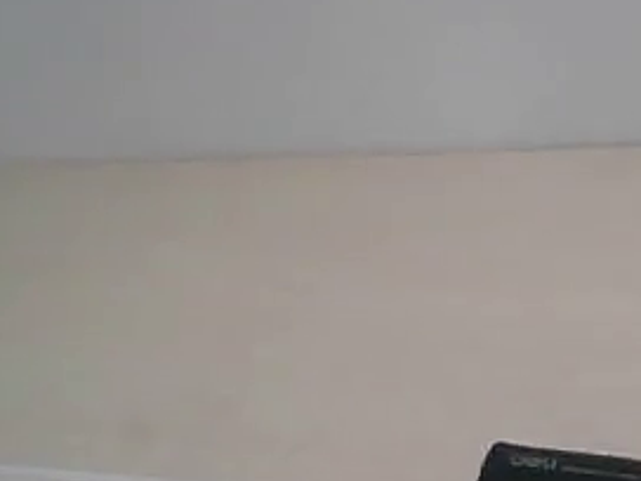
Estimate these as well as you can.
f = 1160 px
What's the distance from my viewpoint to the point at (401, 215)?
0.645 metres
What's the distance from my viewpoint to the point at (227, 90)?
0.730 metres
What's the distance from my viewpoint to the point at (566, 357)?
0.493 metres
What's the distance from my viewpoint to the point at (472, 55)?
0.640 metres
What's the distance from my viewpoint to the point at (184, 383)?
0.556 metres
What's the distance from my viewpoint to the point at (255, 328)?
0.582 metres
